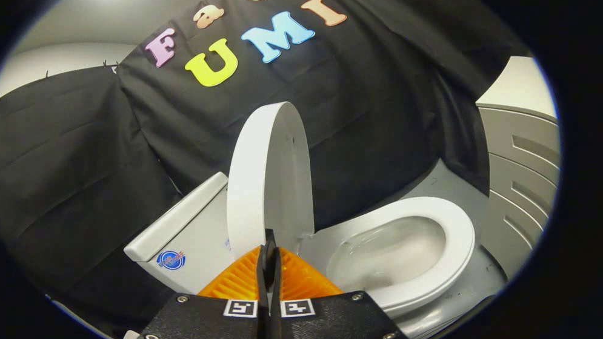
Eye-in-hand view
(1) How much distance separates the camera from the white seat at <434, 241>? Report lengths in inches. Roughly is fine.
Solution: 13
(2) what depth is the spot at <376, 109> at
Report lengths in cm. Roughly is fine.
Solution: 99
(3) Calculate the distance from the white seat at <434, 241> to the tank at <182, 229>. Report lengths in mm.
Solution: 501
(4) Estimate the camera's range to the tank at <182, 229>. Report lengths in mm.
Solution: 297
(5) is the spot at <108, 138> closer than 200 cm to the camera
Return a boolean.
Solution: True
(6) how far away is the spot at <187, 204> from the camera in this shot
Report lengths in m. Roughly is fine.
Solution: 0.33
